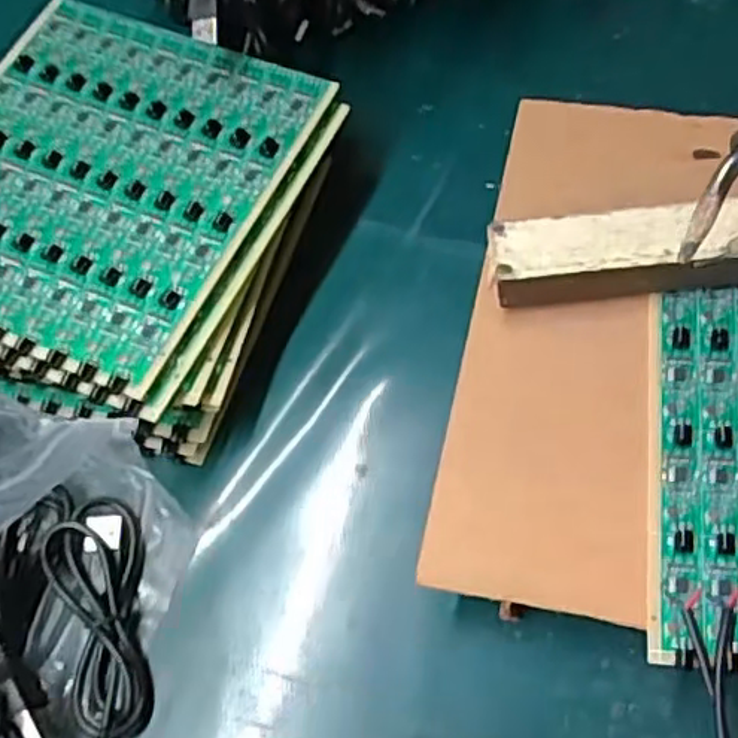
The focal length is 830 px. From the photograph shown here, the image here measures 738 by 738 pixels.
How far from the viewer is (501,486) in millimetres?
276

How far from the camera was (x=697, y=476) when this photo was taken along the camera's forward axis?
0.264m

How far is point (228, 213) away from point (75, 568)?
14.6 cm

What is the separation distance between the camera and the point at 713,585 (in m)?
0.247

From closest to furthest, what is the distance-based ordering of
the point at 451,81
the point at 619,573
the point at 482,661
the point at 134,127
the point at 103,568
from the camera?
1. the point at 619,573
2. the point at 482,661
3. the point at 103,568
4. the point at 134,127
5. the point at 451,81

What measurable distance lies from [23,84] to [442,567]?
27.9cm

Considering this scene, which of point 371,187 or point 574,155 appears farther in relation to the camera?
point 371,187

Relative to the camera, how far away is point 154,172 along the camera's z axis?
0.361 m

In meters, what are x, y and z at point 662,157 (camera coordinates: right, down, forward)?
(0.119, -0.085, 0.330)

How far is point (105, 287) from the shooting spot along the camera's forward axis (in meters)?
0.338

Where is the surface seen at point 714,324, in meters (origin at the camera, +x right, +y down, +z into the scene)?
(0.125, -0.016, 0.287)

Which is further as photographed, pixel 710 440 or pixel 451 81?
pixel 451 81

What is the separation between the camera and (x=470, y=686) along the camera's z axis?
285 mm

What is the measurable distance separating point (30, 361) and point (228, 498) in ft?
0.285

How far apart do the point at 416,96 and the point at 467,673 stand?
0.874 ft

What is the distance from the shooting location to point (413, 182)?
1.276ft

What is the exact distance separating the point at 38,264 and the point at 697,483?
26.0 centimetres

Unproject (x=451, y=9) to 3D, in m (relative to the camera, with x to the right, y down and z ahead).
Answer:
(0.044, -0.178, 0.432)

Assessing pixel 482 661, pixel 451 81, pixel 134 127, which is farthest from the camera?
pixel 451 81

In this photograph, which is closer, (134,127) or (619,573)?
(619,573)

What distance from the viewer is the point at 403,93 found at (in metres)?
0.408

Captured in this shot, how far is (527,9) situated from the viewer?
1.397 feet

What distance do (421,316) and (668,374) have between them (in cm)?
11.0
